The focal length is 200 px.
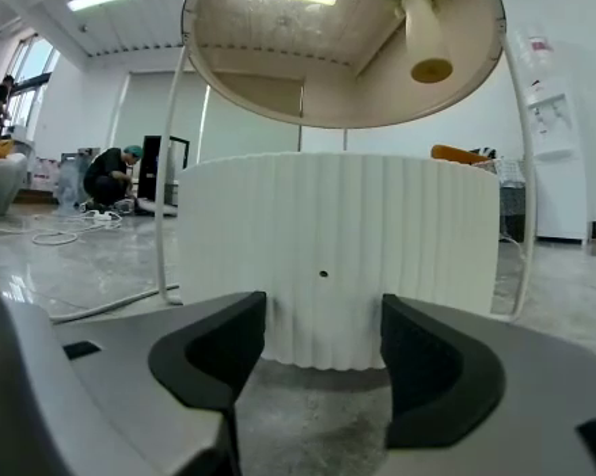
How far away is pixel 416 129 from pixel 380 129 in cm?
79.8

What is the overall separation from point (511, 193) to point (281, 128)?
3348mm

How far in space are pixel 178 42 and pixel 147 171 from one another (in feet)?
7.649

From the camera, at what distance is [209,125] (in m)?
3.052

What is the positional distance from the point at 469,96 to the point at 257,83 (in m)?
1.882

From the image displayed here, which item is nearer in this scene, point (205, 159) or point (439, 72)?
point (439, 72)

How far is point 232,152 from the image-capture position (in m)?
3.201

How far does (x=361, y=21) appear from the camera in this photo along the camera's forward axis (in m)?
0.197

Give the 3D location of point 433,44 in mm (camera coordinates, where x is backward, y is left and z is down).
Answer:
(-208, -231, -329)

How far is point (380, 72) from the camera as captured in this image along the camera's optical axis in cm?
32.0

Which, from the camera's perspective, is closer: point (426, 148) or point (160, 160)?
point (160, 160)

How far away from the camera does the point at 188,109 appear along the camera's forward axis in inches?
115.86

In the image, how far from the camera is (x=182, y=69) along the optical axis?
0.808ft

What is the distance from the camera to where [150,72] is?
8.728 feet

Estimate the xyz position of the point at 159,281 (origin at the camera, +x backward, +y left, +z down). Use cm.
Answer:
(-29.3, 21.0, 7.2)

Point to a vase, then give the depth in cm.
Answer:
(428, 30), 18.2 cm

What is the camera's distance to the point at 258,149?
10.648 ft
